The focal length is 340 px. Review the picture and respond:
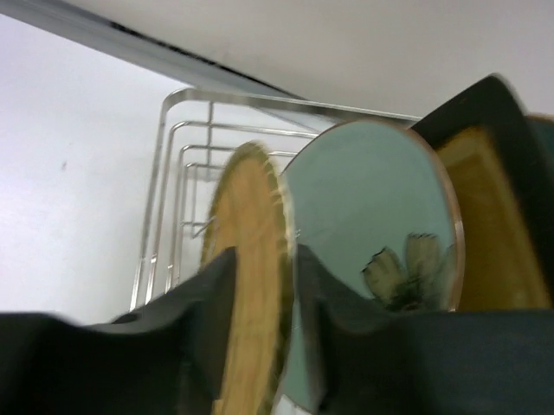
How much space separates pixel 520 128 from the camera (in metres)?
0.172

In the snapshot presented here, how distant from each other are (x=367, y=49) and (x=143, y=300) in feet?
1.090

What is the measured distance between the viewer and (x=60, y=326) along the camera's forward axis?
0.039 m

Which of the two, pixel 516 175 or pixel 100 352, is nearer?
pixel 100 352

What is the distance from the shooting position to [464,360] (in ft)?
0.101

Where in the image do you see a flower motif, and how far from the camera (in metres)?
[422,257], 0.172 metres

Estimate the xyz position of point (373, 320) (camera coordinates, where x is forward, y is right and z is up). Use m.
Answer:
(0.070, 0.019, -0.023)

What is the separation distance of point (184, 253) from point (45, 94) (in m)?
0.231

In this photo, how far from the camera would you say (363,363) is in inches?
1.91

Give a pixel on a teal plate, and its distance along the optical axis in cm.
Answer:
(540, 147), 16.3 cm

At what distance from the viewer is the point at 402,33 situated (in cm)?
33.4

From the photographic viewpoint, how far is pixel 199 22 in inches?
15.07

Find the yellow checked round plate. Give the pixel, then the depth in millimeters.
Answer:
(252, 215), 182 millimeters

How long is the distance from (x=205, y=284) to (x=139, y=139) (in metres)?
0.307

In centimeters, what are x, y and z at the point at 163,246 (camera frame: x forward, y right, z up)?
(32.2, -10.9, -3.5)

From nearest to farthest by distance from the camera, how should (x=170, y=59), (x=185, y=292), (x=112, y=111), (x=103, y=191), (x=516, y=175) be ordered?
1. (x=185, y=292)
2. (x=516, y=175)
3. (x=103, y=191)
4. (x=112, y=111)
5. (x=170, y=59)

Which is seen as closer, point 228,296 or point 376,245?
point 228,296

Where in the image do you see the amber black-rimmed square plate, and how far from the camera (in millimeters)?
(489, 225), 184 millimeters

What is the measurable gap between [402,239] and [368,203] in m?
0.035

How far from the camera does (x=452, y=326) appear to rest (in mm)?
33

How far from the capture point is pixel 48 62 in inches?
14.77
